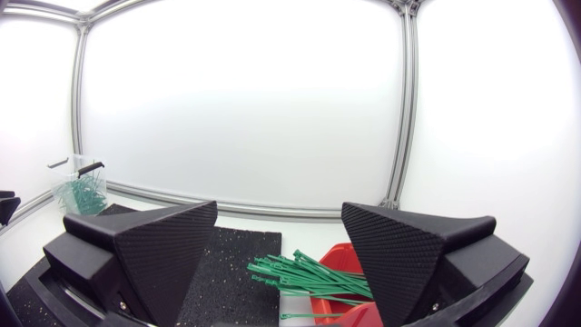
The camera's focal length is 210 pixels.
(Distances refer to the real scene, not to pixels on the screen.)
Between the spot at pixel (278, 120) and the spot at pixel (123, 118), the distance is 0.59 metres.
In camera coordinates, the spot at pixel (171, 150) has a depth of 0.63 metres.
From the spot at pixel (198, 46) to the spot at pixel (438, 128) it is 0.74 metres.
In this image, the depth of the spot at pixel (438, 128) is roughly 0.43 metres.
